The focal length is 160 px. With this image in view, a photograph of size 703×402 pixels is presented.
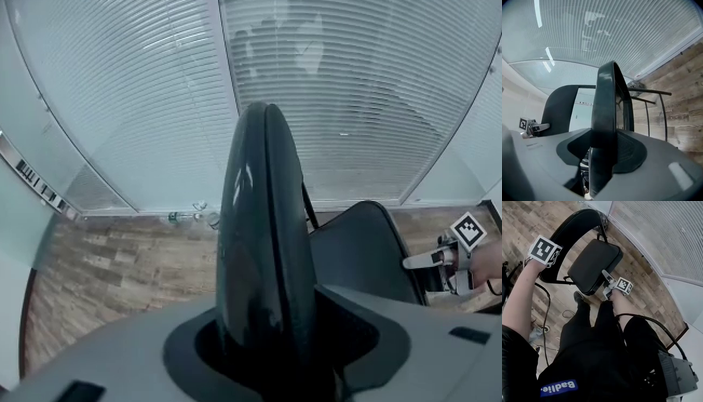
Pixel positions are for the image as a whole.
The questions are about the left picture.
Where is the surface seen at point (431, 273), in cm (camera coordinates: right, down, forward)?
(38.2, 16.0, 19.9)

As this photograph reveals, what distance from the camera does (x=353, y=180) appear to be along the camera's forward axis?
864 mm

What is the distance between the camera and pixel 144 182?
1.055 meters

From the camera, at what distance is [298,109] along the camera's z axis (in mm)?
601

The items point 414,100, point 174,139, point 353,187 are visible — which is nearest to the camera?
point 414,100

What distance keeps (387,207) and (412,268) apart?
101.9 cm

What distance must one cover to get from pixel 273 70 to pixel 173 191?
939 mm

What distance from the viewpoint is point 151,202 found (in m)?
1.238

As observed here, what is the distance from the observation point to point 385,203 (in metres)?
0.955

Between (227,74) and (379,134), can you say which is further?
(379,134)

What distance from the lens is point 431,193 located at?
0.801 m

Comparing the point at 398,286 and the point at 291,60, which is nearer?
the point at 398,286

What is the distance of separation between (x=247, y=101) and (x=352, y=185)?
2.531ft

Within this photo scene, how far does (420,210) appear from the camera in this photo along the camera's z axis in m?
0.886

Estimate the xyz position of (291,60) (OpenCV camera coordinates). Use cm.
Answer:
(11.6, -49.3, 45.8)

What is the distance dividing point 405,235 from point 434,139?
27.11 inches

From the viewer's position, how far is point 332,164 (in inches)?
31.33

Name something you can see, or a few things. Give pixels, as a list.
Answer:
- backrest (261, 224)
- seat (362, 251)
